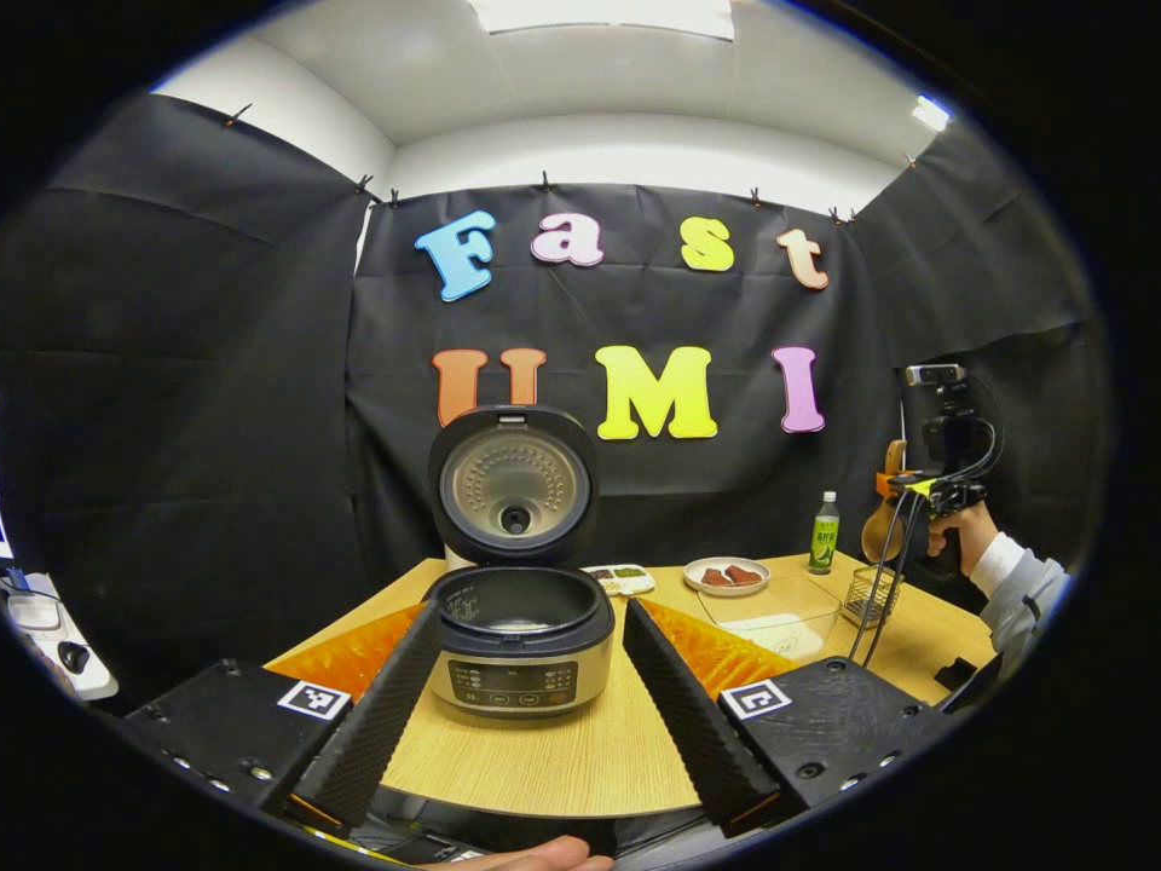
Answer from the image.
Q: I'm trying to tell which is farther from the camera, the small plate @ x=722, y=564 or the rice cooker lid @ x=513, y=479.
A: the small plate
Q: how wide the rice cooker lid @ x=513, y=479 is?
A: 21.0 cm
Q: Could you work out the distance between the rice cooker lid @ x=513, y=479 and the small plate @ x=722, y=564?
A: 62.5 cm
